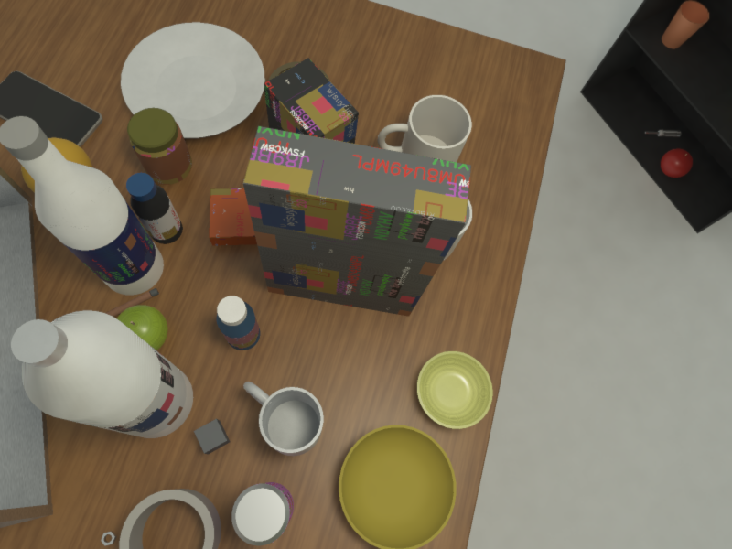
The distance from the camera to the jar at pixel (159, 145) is 68 centimetres.
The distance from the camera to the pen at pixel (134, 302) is 70 centimetres.
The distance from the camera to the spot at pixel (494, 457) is 133 centimetres.
